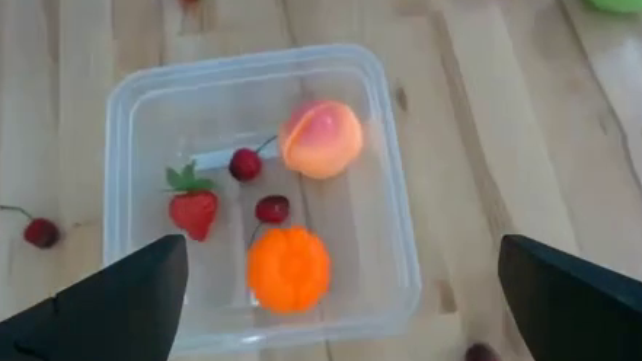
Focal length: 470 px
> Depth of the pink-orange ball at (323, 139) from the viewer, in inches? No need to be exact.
12 inches.
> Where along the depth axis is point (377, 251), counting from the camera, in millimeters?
320 millimeters.
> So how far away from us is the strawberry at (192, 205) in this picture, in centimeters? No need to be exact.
31 centimeters.
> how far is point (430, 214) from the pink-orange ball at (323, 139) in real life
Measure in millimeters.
93 millimeters.
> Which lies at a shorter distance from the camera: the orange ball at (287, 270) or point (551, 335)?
Point (551, 335).
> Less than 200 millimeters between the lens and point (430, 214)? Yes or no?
No.
